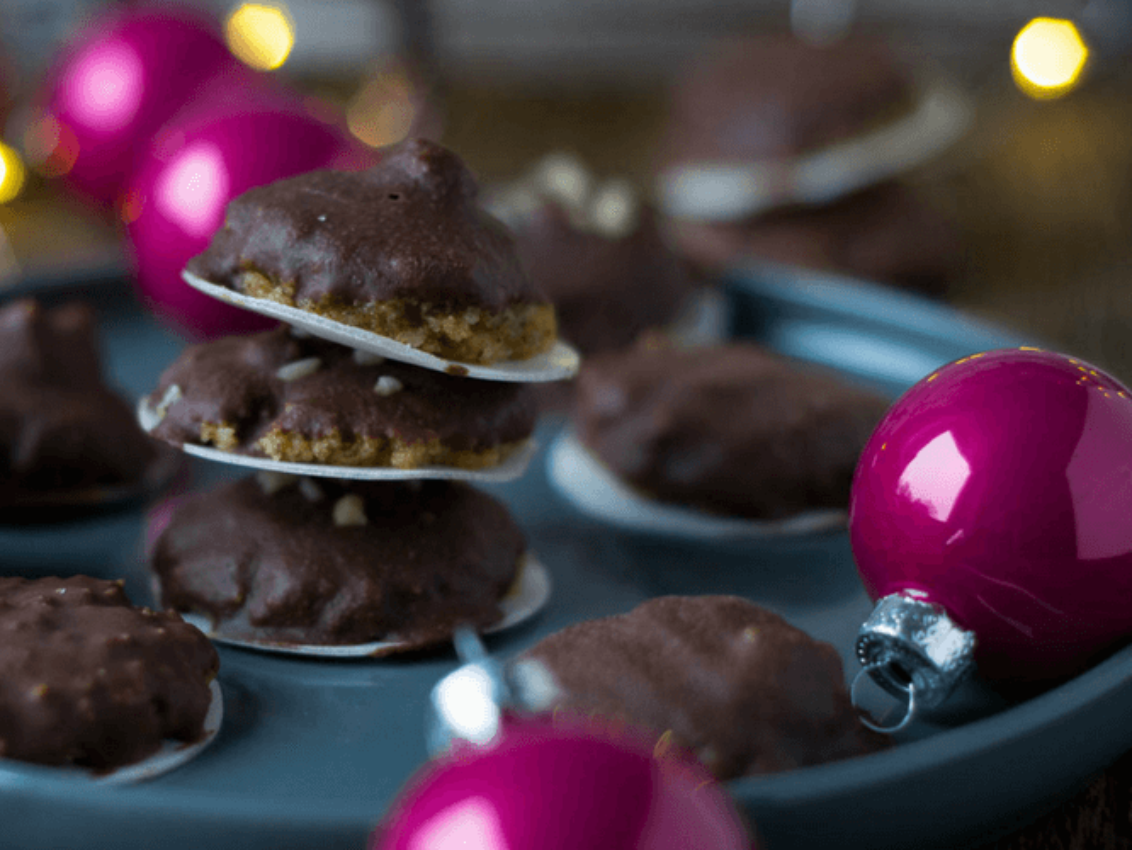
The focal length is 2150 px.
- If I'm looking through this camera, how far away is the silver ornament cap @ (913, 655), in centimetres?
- 28.1 centimetres
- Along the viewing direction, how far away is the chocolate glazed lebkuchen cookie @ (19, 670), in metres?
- 0.271 metres
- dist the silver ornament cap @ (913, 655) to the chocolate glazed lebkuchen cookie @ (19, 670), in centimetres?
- 11.6 centimetres
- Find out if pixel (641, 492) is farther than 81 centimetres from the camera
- no
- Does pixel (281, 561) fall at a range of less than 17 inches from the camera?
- yes
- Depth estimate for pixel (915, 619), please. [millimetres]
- 281 millimetres
